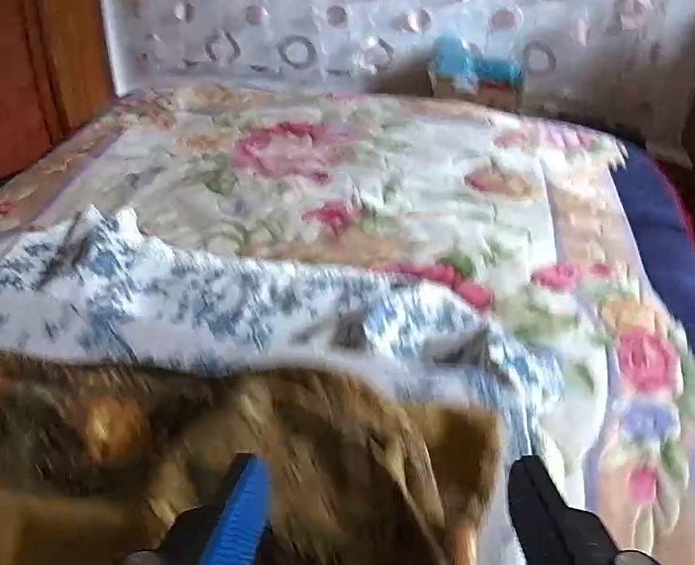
| the surface at (602, 480) camera distance | 0.53 m |
| est. distance the surface at (694, 191) to the surface at (339, 125) | 1.28 m |
| the surface at (381, 216) depth value | 0.94 m |
| viewer distance to the surface at (692, 3) | 1.38 m |
| the surface at (563, 16) depth (from camera) | 1.58 m |
| distance camera to the surface at (339, 125) | 1.25 m |
| the surface at (354, 45) depth (from camera) | 1.82 m |
